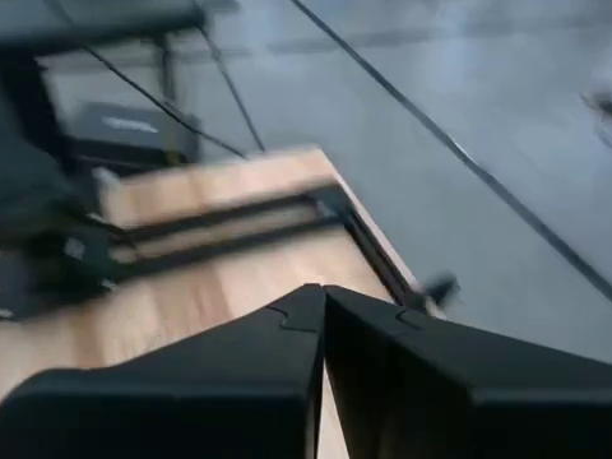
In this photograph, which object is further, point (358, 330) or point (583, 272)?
point (583, 272)

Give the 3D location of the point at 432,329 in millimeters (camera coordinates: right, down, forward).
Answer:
(20, 16, 68)

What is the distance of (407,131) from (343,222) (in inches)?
76.58

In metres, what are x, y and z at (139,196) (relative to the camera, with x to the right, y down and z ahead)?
(-0.232, -0.045, 0.568)

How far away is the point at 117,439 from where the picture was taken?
1.46 inches

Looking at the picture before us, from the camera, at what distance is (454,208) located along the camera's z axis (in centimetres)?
198.2

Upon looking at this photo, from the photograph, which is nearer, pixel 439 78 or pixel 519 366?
pixel 519 366

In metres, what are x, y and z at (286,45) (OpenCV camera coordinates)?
(-0.144, -1.304, 2.940)

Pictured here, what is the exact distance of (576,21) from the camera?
384.4 centimetres

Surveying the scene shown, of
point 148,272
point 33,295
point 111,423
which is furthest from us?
point 148,272

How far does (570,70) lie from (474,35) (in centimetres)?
75.2

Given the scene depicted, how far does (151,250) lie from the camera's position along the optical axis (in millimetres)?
500

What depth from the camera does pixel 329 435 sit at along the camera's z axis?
0.389 m

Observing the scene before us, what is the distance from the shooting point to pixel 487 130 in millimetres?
2479

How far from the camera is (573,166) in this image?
2.344 metres

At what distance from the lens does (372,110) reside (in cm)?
247.8

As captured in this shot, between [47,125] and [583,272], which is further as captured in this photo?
[583,272]

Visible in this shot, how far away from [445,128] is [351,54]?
3.192 feet

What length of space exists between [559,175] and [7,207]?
99.14 inches

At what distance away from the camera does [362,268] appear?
21.05 inches

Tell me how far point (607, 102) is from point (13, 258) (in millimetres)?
3456

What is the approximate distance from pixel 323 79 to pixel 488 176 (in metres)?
1.178

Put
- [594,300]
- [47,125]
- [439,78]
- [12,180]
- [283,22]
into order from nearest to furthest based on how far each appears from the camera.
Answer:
[12,180]
[47,125]
[594,300]
[439,78]
[283,22]
